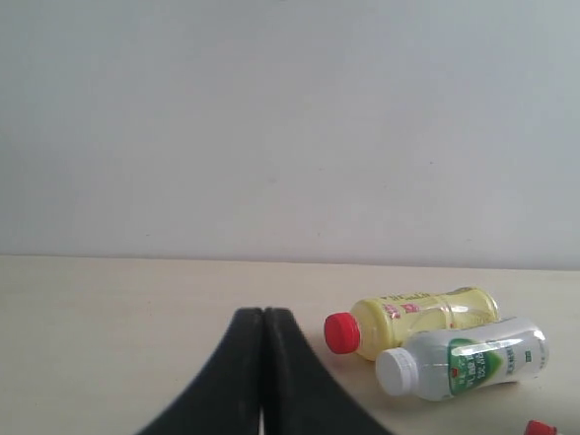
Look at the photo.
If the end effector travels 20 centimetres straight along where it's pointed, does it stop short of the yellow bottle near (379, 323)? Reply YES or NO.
YES.
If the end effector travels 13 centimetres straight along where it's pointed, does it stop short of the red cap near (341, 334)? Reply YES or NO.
YES.
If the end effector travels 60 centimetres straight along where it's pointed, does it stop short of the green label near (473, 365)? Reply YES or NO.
NO.
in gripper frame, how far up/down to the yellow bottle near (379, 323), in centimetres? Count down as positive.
+20.1
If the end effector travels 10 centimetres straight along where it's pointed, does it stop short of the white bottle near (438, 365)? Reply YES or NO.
YES.
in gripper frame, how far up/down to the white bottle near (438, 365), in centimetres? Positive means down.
+20.7
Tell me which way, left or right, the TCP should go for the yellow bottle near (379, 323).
right
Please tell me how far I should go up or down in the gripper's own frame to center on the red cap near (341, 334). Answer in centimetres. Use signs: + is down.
+21.4
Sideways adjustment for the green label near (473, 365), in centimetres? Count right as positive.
+19.1
